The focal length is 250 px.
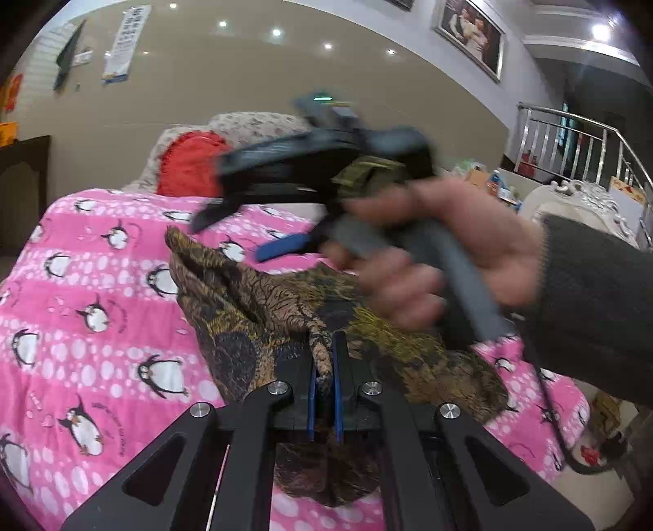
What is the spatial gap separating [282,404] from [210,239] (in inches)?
13.36

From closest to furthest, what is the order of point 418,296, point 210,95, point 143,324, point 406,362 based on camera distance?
point 418,296
point 143,324
point 406,362
point 210,95

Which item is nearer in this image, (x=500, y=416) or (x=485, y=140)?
(x=500, y=416)

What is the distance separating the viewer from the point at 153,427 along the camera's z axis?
0.141 m

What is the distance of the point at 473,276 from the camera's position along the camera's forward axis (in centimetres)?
11.6

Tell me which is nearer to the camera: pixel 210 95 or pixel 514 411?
pixel 514 411

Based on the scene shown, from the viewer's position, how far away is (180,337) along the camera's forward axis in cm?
23.5

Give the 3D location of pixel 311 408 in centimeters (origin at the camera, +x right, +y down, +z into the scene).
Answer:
(-0.5, 4.5, 7.5)

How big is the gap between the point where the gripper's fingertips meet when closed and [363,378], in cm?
4.4

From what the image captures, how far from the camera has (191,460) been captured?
46mm

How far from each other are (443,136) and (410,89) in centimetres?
42.5

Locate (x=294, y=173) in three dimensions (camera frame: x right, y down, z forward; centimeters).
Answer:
(-1.6, -5.2, 12.3)

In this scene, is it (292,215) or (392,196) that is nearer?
(392,196)

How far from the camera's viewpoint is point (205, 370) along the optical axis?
21.5 centimetres

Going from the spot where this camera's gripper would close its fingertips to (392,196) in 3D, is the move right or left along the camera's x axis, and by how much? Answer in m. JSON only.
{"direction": "right", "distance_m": 0.033}

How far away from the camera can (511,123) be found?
1.569m

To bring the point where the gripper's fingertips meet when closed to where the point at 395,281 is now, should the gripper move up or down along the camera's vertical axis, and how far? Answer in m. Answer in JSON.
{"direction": "up", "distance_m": 0.031}

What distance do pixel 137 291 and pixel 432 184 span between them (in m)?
0.328

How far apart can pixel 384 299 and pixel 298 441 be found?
85 mm

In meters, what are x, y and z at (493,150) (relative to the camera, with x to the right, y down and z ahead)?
(1.464, -1.075, 1.645)

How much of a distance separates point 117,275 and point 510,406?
0.561 meters

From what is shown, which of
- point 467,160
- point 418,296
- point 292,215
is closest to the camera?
point 418,296

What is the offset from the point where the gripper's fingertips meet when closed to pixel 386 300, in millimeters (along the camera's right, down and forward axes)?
(32, -20, 1)

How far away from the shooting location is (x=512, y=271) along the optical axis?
10.7cm

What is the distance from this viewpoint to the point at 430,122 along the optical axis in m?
1.371

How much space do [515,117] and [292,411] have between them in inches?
111.51

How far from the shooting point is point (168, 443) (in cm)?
5.1
